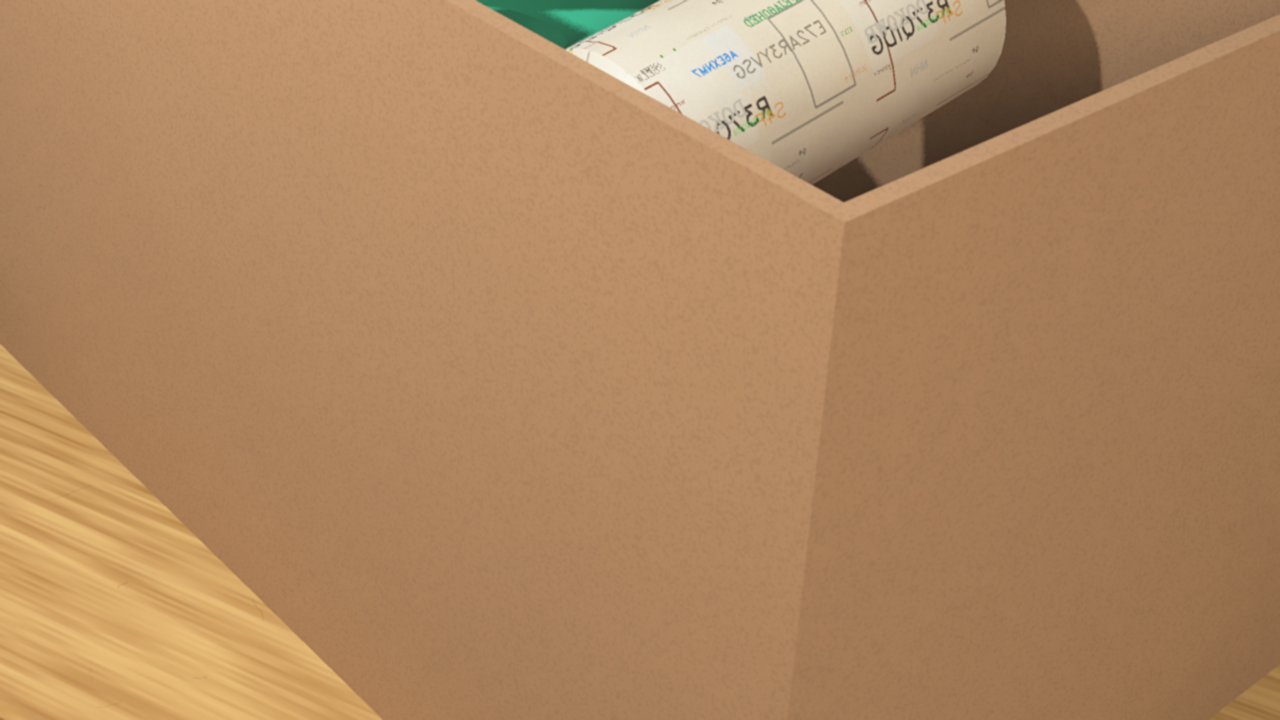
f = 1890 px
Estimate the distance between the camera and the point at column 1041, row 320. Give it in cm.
35.4 centimetres
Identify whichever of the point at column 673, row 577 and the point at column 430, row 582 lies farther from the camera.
The point at column 430, row 582
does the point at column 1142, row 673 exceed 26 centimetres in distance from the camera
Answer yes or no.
Yes
